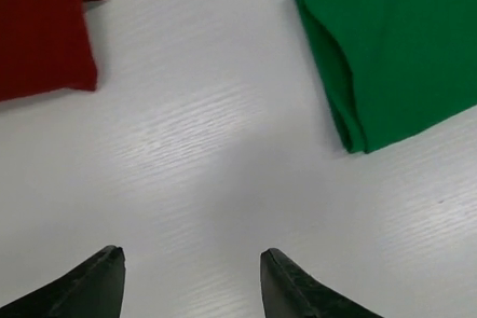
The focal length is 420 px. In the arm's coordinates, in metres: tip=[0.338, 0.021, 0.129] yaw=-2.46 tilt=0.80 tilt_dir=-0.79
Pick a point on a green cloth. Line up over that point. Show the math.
Green cloth: pixel (423, 29)
Spot straight below the gripper: (217, 216)
Gap right in the picture ≈ 0.117 m
Gap up in the picture ≈ 0.107 m
Picture right, in the arm's axes = (cos(yaw), sin(yaw)) = (cos(-2.46), sin(-2.46)) = (-0.777, -0.630)
Picture up, in the arm's axes = (-sin(yaw), cos(yaw)) = (0.630, -0.777)
Move = gap right · picture right + gap up · picture up = 0.117 · (-0.777, -0.630) + 0.107 · (0.630, -0.777) = (-0.023, -0.157) m
Goal = tip + move = (0.338, 0.021) + (-0.023, -0.157) = (0.315, -0.136) m
Length of the move = √((-0.023)² + (-0.157)²) = 0.159 m
Already lined up (within 0.02 m)? 0.159 ≥ 0.02, so no
